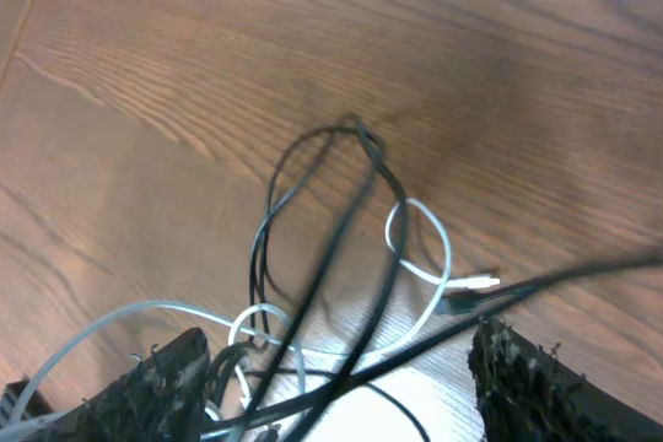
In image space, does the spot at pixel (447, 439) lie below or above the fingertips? below
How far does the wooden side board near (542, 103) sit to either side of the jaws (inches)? 6.4in to the right
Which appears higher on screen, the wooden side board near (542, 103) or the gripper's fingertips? the wooden side board near (542, 103)
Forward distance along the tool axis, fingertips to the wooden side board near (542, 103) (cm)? approx. 24.4cm
